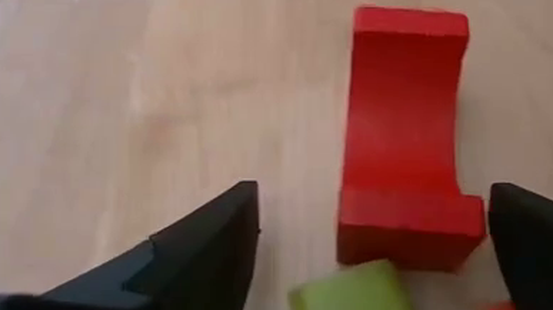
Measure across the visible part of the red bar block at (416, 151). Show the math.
True span ≈ 6.5 cm
Edge pixels: (408, 267), (426, 12)
Apparent span = √((426 − 408)² + (267 − 12)²) = 256 px
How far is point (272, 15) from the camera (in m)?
0.159
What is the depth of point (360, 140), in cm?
11.9
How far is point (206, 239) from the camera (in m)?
0.074
